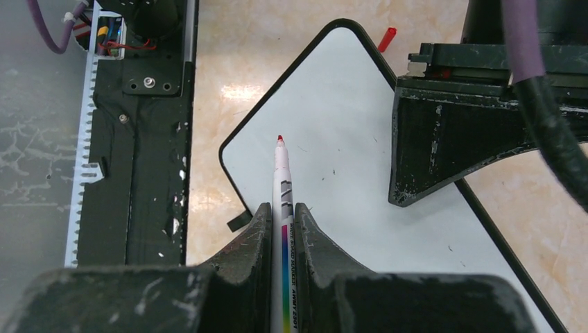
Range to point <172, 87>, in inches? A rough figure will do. 15 inches.
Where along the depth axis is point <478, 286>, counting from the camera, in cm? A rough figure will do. 3 centimetres.
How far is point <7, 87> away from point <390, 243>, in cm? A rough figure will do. 47 centimetres.
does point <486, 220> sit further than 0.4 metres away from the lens Nope.
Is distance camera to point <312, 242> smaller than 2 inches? Nope.
